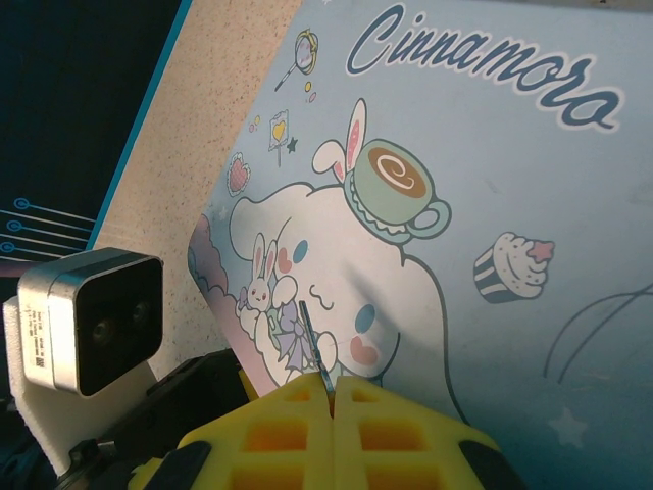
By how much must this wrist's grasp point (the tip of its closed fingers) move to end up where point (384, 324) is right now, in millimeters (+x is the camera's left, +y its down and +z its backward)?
(-13, -16, -6)

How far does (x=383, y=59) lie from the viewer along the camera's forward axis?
12.0 centimetres

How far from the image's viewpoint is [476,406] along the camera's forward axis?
0.260 feet

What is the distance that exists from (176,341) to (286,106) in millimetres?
251

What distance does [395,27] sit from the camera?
0.119m

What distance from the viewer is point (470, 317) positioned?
8.4cm

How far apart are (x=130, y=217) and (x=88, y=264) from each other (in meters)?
0.385

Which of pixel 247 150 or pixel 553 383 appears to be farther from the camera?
pixel 247 150

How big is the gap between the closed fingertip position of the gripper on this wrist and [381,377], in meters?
0.013

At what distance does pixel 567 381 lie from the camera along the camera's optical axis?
0.069 meters

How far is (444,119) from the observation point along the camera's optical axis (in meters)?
0.100

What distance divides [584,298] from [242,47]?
37.1 cm

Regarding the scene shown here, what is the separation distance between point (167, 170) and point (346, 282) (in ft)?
1.226

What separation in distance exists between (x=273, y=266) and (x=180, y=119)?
0.360 meters

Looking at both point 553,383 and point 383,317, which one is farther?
point 383,317

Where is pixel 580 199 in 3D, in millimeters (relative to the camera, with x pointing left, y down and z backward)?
(-47, -9, -74)

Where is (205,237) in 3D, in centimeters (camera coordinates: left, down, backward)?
(5.5, -0.5, -17.8)

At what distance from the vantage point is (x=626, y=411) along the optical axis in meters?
0.063

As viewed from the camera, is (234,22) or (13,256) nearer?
(234,22)

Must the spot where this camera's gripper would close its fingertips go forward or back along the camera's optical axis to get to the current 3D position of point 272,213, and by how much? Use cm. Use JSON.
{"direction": "forward", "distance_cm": 5.2}

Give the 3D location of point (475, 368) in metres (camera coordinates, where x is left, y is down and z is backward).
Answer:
(-0.030, 0.024, -0.081)

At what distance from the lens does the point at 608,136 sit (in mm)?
73

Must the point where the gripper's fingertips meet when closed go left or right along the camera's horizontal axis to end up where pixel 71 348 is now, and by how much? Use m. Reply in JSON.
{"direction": "left", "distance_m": 0.084}

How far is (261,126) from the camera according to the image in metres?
0.163

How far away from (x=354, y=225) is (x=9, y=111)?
0.604 m

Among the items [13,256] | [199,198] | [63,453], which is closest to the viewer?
[63,453]

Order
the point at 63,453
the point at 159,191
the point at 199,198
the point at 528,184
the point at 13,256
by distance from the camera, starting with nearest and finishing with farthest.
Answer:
1. the point at 528,184
2. the point at 63,453
3. the point at 199,198
4. the point at 159,191
5. the point at 13,256
